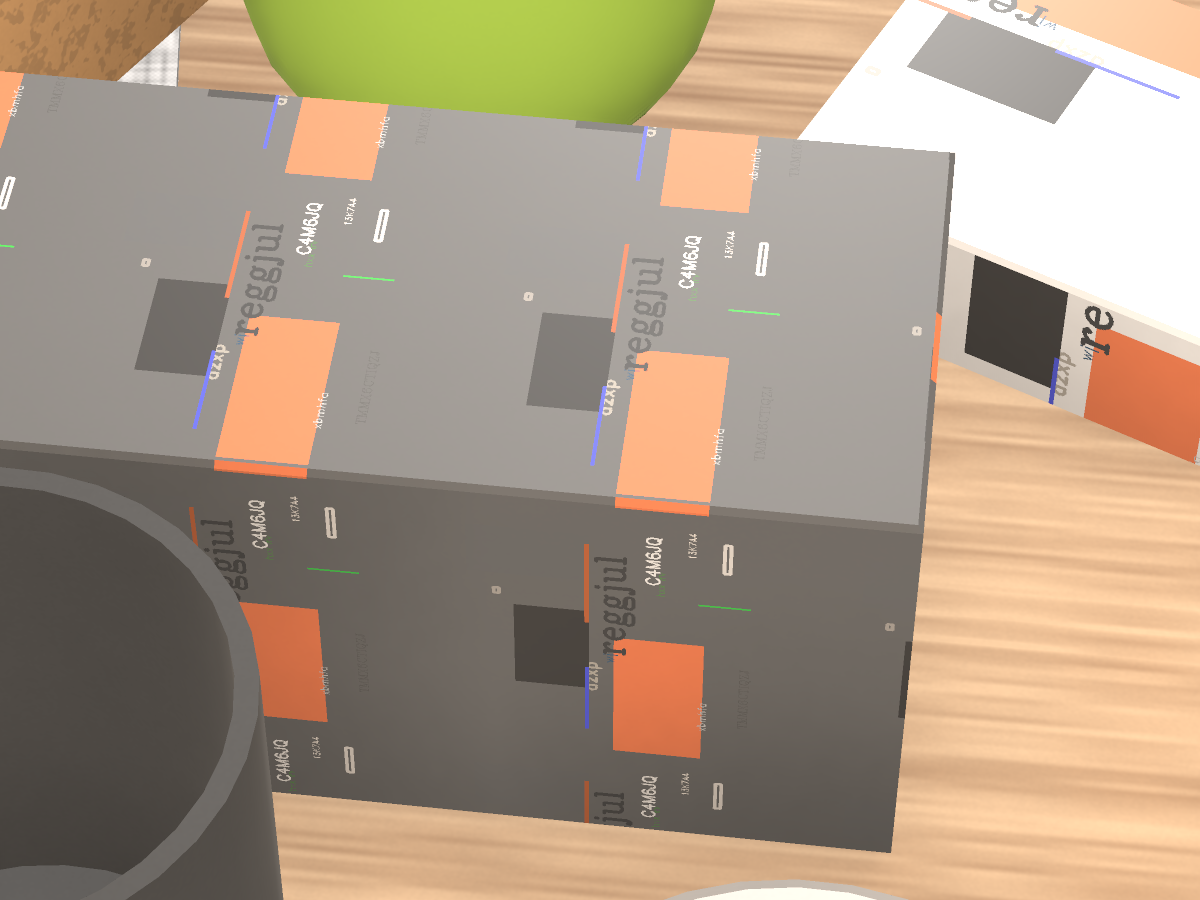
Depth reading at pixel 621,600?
0.512 m
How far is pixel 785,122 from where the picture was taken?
0.650 m
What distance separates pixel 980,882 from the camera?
0.549 m
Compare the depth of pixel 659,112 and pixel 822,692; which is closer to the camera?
pixel 822,692
